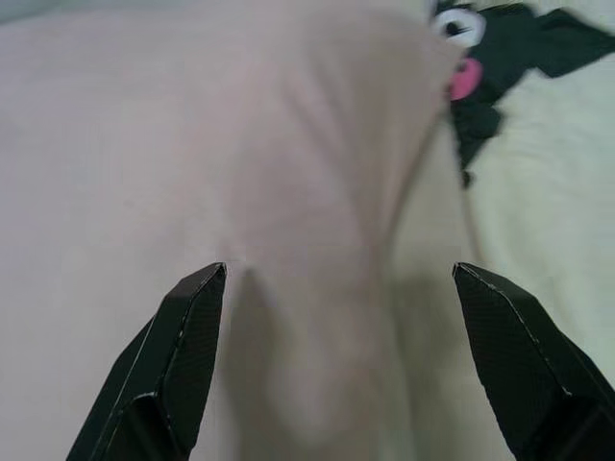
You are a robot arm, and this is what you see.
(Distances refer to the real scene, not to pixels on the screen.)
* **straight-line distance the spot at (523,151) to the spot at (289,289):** 10.6 inches.
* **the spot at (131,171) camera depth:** 5.4 inches.
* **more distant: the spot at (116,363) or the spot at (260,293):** The spot at (260,293).
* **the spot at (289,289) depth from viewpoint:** 5.2 inches.
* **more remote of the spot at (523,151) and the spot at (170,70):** The spot at (523,151).
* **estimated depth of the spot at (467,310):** 4.2 inches.
